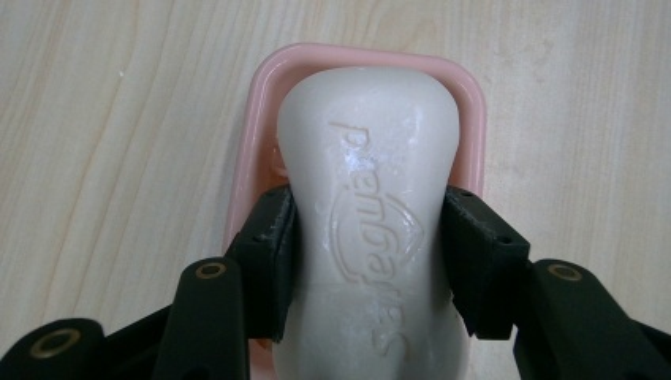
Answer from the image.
Q: Identify whichever of the spot at pixel (386, 151) and the spot at pixel (105, 37) lies farther from the camera.
A: the spot at pixel (105, 37)
Q: What distance is the spot at pixel (442, 72) from the camera at? A rough figure will do.
A: 120 millimeters
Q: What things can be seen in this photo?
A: A white bar of soap, a pink soap dish, a pale wooden surface and the black jaws of a gripper.
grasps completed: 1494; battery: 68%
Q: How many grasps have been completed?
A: 1494 grasps
Q: Is it the case that the pink soap dish at (261, 103) is closer to the camera than the spot at pixel (412, 192)? Return a boolean.
A: false
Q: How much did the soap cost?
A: The photo doesn't show a price, so I can't tell what the soap cost.
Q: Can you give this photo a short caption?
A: A black gripper closes around a white bar of soap in a pink dish.
Q: depth of the spot at pixel (553, 222)
A rough figure will do.
A: 146 millimeters
